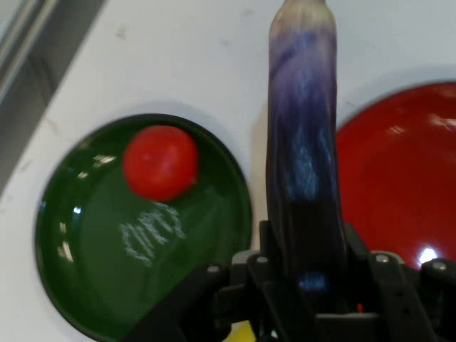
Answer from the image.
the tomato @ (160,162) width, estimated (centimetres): 6.9
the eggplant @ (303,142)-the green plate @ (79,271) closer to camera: eggplant
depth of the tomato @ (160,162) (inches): 15.2
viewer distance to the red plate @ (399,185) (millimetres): 389
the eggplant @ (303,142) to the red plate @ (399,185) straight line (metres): 0.270
